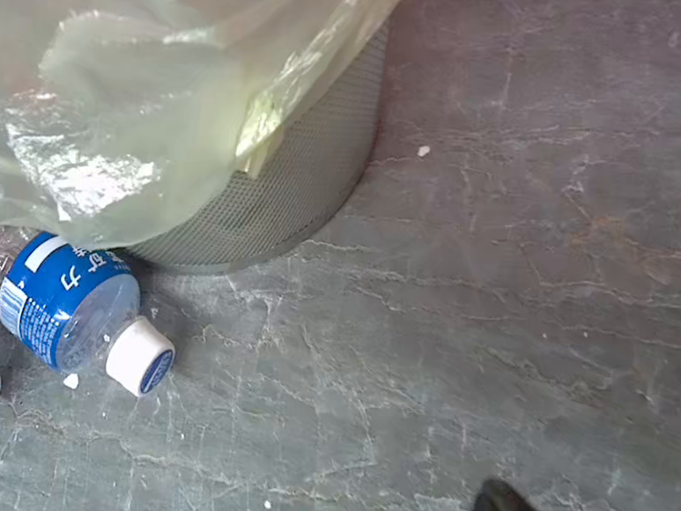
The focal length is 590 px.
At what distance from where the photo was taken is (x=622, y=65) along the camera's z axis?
38.1 cm

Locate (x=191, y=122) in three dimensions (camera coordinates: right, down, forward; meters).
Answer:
(-0.034, -0.028, 0.127)

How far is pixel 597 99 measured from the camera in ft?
1.229

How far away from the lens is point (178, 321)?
1.107 feet

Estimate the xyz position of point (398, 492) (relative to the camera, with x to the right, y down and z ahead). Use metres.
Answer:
(0.022, 0.103, 0.310)

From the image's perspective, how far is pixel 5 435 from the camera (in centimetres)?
31.7

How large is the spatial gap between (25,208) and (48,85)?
3.2cm

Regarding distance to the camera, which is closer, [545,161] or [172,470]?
[172,470]

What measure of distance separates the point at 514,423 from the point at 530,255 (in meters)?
0.081

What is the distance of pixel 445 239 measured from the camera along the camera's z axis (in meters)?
0.350

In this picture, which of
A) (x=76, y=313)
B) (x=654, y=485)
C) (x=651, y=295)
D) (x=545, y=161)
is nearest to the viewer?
(x=76, y=313)

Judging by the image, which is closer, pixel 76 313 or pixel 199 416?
pixel 76 313

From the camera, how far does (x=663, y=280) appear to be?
0.341 meters

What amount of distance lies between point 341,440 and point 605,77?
0.246 m

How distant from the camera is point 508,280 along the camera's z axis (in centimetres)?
34.2

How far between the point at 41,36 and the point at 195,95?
0.112 feet

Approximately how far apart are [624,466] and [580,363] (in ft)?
0.142

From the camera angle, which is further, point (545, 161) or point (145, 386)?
point (545, 161)

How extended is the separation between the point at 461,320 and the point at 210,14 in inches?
10.07

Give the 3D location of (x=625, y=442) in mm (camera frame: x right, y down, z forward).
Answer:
(122, 77, 318)

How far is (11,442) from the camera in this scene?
1.037 feet

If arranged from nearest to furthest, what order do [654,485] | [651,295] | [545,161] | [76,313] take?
[76,313]
[654,485]
[651,295]
[545,161]

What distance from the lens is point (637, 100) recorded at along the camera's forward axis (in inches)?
14.70
